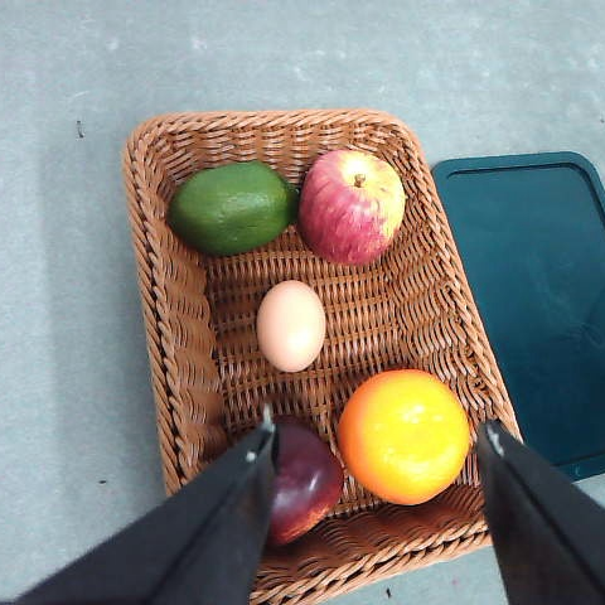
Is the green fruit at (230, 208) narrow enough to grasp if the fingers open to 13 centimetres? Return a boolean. true
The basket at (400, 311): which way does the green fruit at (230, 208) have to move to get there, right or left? right
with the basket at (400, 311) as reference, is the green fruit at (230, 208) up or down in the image up
